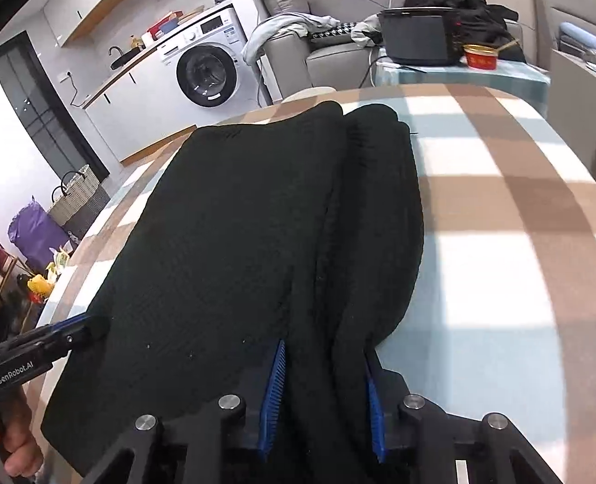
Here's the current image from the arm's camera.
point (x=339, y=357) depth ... 108 millimetres.
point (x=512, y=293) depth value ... 121 millimetres.
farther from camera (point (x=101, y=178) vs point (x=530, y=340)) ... Point (x=101, y=178).
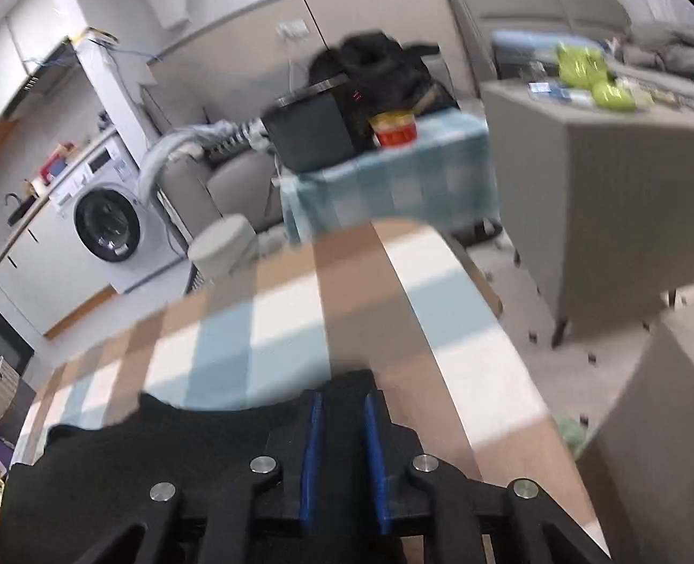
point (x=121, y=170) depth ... 1380 millimetres.
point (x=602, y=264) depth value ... 424 millimetres.
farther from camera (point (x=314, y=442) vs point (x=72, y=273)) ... Point (x=72, y=273).
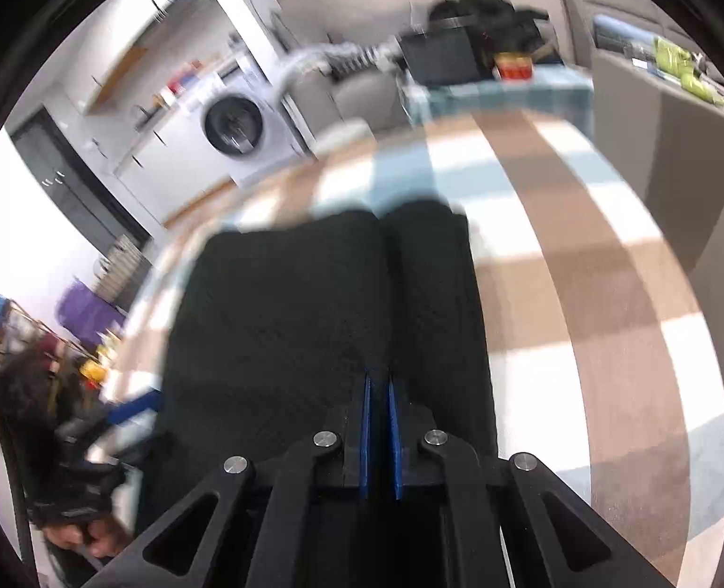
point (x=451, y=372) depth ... 132 millimetres.
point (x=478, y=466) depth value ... 59 millimetres.
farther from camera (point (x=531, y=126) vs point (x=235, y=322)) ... Point (x=531, y=126).
